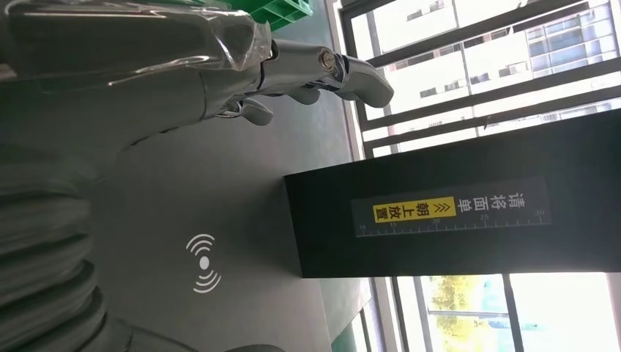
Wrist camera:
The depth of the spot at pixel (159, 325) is 25 centimeters.
